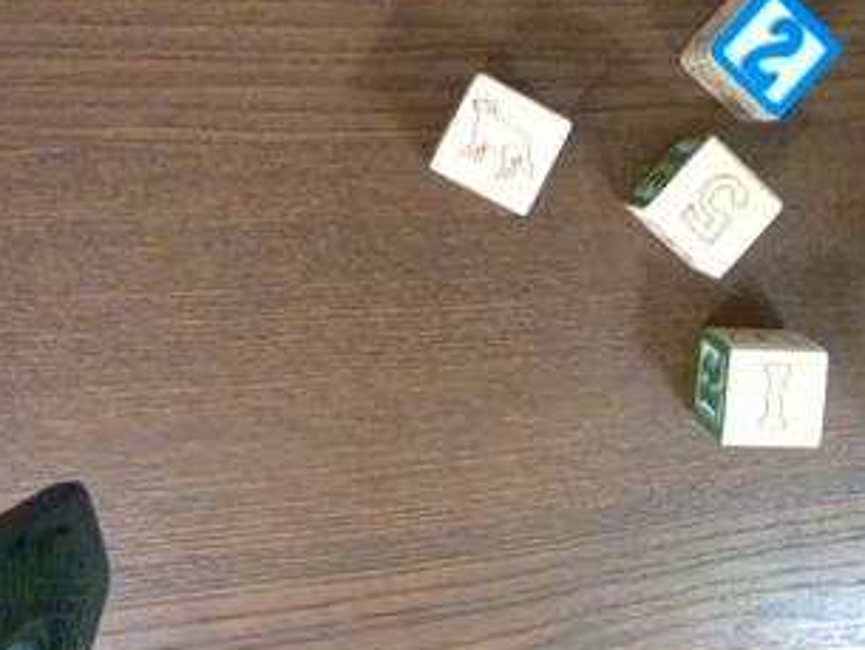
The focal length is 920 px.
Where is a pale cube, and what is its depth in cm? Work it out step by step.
Pixel: (506, 134)
Edges: (454, 120), (549, 171)
Apparent size = sqrt((549 - 454)^2 + (171 - 120)^2) = 108 px
True size ≈ 3.0 cm
Distance from the camera = focal length * true size / apparent size = 920 * 3.0 / 108 = 25.6 cm
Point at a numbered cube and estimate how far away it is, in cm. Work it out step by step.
Pixel: (707, 205)
Edges: (666, 242), (742, 166)
Apparent size = sqrt((742 - 666)^2 + (242 - 166)^2) = 107 px
True size ≈ 3.1 cm
Distance from the camera = focal length * true size / apparent size = 920 * 3.1 / 107 = 26.7 cm
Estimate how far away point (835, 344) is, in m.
0.307
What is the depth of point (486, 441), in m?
0.295
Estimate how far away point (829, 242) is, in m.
0.304
